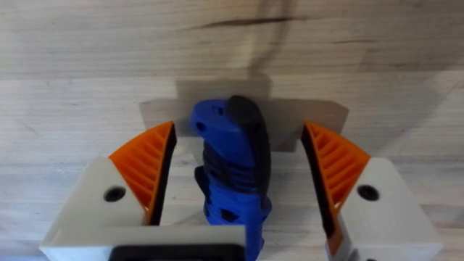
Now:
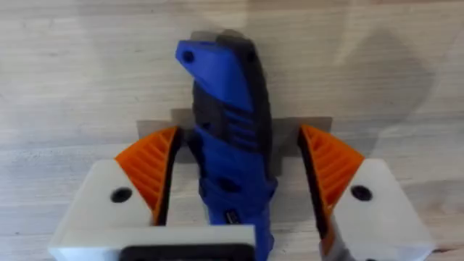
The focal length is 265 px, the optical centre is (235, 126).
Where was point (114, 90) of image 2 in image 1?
[127, 131]
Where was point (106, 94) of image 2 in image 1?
[120, 133]
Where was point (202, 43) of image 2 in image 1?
[200, 112]
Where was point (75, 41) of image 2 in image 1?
[91, 95]
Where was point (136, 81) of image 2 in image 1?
[145, 125]
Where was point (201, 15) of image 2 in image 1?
[201, 78]
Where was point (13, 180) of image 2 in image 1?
[50, 187]
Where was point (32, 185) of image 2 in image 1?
[66, 190]
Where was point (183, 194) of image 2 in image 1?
[190, 202]
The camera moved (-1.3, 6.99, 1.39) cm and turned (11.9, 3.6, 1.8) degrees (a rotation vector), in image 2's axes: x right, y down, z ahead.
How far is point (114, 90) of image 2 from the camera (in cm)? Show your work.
Same point in image 1: (127, 131)
Lens distortion: small
With the camera's turn undone = (127, 131) rotated by (-11.9, -3.6, -1.8) degrees = (105, 192)
Disparity in y = 192 - 90 = 102 px
Pixels from centre = 192 - 126 = 66 px
Depth = (focal length * move down - pixels from centre * move ahead) / disparity = (265 * 6.99 - 66 * 1.39) / 102 = (1852.35 - 91.74) / 102 = 1760.61 / 102 = 17.3 cm
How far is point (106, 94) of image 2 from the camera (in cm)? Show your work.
Same point in image 1: (120, 133)
Lens distortion: small
With the camera's turn undone = (120, 133) rotated by (-11.9, -3.6, -1.8) degrees = (97, 194)
Disparity in y = 194 - 94 = 100 px
Pixels from centre = 194 - 126 = 68 px
Depth = (focal length * move down - pixels from centre * move ahead) / disparity = (265 * 6.99 - 68 * 1.39) / 100 = (1852.35 - 94.52) / 100 = 1757.83 / 100 = 17.6 cm
